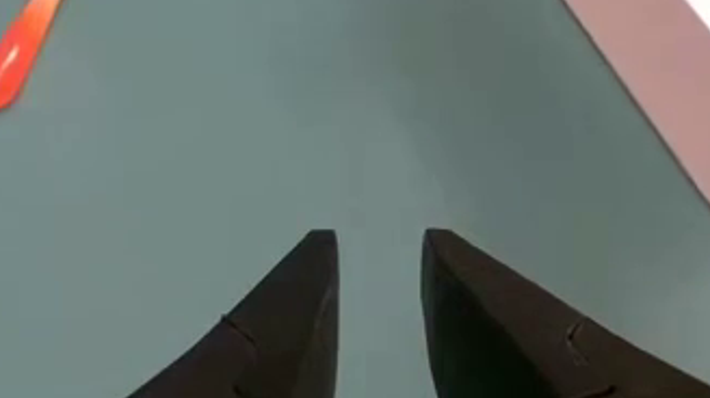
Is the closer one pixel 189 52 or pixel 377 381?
pixel 377 381

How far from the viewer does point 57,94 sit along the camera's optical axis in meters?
0.239

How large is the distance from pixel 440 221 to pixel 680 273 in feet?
0.256

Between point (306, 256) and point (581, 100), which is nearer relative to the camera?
point (306, 256)

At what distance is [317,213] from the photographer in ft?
0.755

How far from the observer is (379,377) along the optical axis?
8.47 inches

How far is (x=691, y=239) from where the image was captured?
0.234 metres

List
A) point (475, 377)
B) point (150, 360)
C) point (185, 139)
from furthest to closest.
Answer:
point (185, 139)
point (150, 360)
point (475, 377)

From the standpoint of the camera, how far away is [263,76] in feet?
0.802

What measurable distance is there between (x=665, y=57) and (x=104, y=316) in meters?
0.190

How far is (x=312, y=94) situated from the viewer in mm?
243

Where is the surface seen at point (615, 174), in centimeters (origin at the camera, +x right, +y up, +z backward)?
(8.7, 0.9, -24.0)

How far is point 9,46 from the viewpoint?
0.788 ft

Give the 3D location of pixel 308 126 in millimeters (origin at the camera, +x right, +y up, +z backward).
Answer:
(-16, 25, -240)

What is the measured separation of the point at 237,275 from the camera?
0.730 feet

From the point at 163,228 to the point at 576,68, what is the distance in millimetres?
154

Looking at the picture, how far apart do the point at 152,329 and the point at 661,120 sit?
178 millimetres

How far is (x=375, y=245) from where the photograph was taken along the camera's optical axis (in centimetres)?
22.8

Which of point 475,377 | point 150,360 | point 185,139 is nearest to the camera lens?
point 475,377

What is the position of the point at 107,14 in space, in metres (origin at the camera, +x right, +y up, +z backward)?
(-0.091, 0.068, -0.250)

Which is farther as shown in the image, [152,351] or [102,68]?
[102,68]

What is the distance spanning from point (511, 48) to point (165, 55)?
0.124 meters

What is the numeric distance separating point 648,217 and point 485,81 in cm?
7.0
